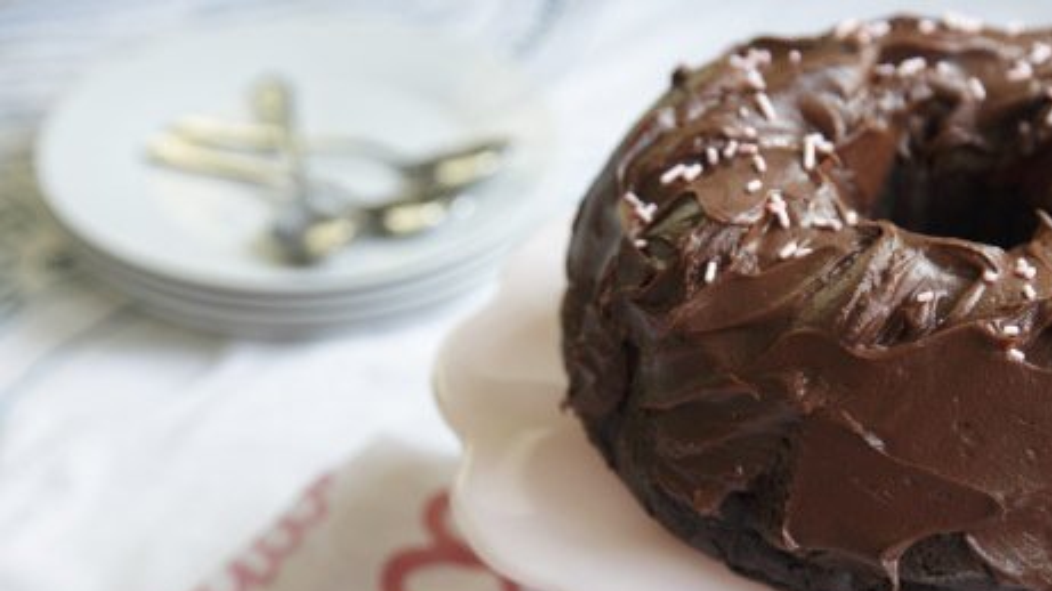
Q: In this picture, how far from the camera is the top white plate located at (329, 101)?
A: 0.959 meters
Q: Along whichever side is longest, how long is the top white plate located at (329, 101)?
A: 0.200 meters
